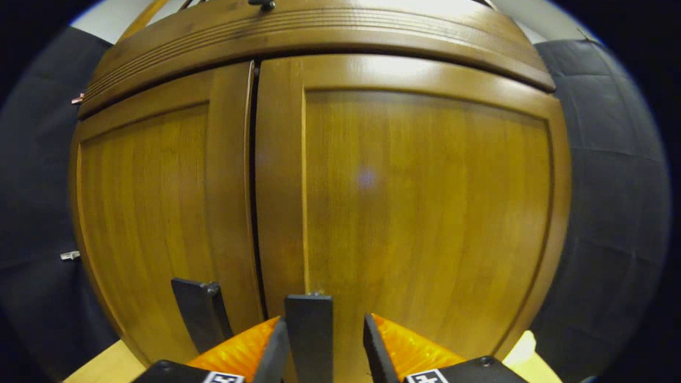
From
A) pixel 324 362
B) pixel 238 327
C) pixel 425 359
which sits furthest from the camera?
pixel 238 327

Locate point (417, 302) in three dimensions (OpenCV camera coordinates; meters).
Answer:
(0.060, 0.092, 0.150)

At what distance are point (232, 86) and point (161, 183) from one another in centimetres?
10.0

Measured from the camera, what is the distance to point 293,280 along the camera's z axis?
146 mm

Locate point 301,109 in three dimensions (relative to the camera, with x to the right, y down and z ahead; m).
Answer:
(-0.024, -0.060, 0.139)

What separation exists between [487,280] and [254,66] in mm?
257

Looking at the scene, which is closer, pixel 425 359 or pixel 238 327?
pixel 425 359

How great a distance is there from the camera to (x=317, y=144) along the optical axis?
14.1cm

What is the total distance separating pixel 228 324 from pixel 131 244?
0.405ft

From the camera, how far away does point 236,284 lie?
149 millimetres

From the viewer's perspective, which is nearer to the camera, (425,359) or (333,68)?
(425,359)

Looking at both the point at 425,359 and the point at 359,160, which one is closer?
the point at 425,359

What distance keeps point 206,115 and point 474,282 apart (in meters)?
0.25

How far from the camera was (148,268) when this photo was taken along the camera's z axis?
0.15m

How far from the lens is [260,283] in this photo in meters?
0.15

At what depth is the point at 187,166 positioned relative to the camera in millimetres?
143

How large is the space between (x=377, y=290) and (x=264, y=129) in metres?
0.14

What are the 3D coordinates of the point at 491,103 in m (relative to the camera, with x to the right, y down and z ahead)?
(0.114, -0.078, 0.139)

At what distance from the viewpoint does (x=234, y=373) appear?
0.06 m

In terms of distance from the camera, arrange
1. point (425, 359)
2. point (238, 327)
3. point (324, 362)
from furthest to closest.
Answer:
point (238, 327) → point (324, 362) → point (425, 359)

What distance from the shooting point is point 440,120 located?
140mm

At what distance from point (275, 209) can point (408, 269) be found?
100 mm

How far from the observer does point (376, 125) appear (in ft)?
0.46
